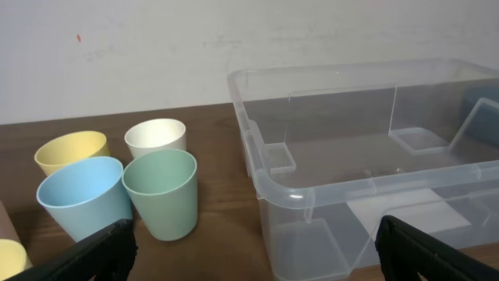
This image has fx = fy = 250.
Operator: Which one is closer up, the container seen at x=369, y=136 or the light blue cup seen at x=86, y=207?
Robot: light blue cup
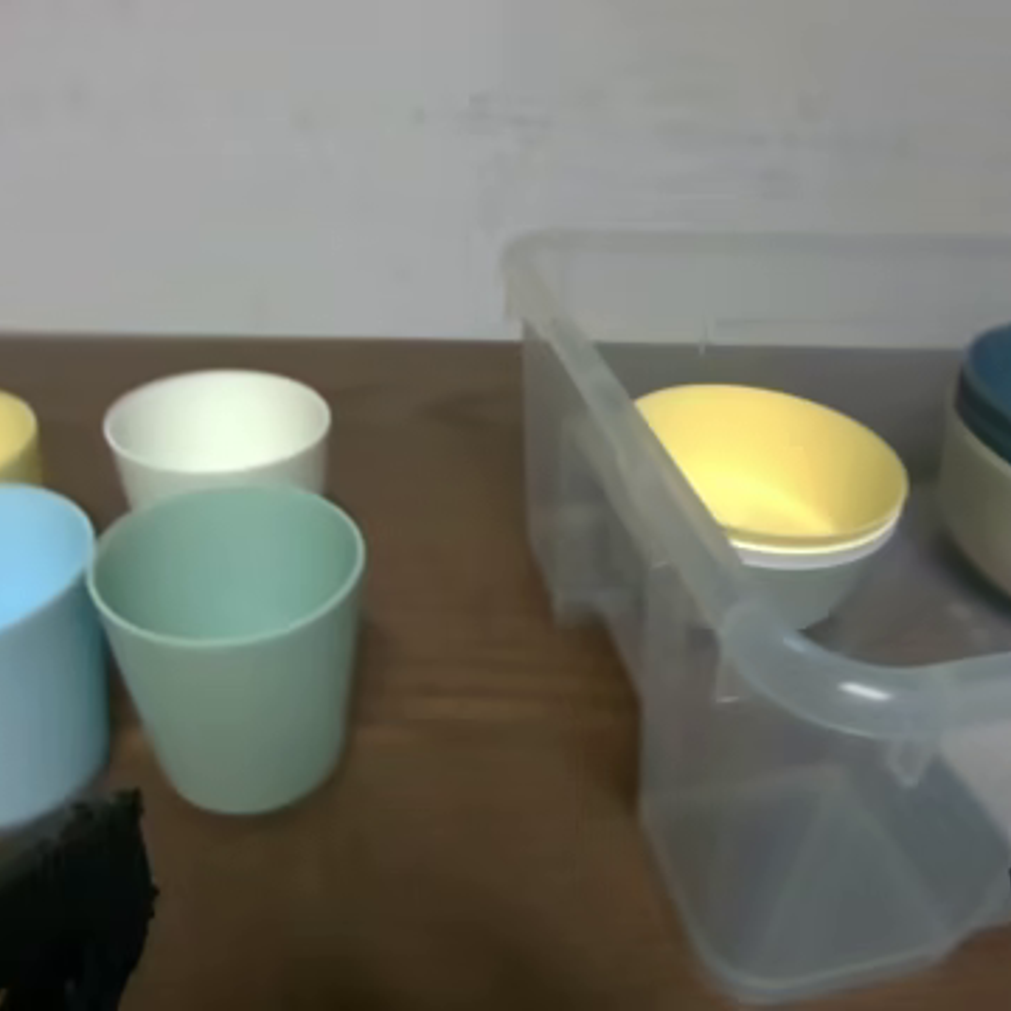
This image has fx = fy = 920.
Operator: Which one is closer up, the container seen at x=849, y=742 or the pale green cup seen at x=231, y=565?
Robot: container
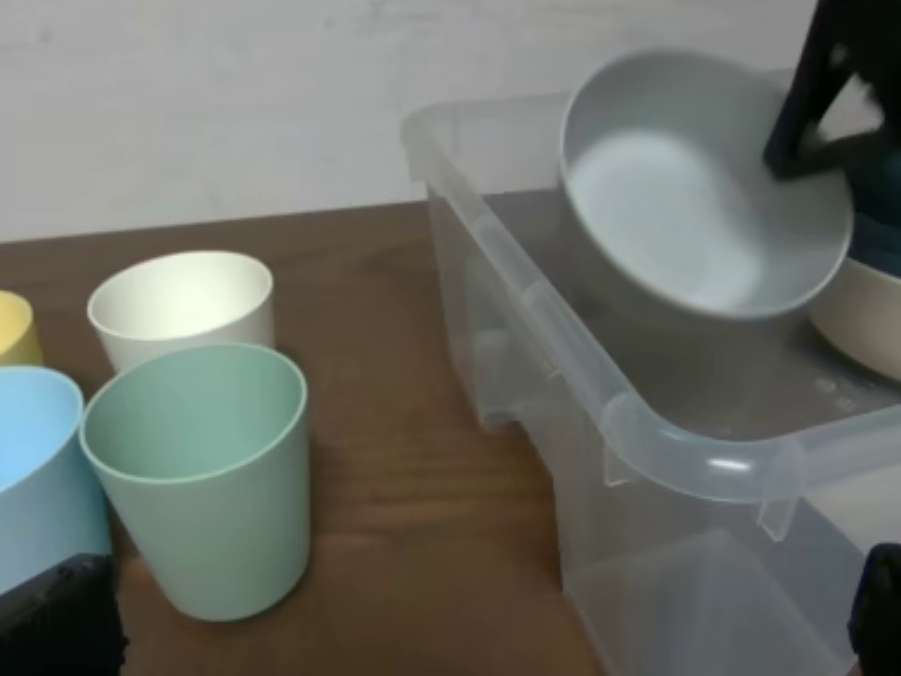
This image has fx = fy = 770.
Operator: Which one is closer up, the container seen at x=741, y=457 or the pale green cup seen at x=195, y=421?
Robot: container
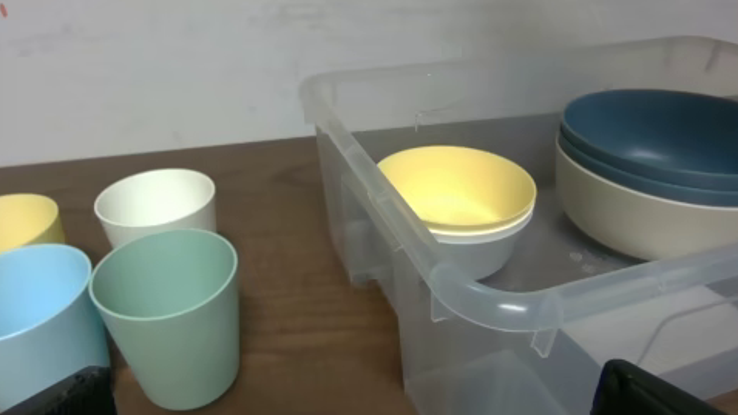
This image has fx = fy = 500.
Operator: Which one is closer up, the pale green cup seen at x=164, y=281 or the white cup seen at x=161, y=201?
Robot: pale green cup
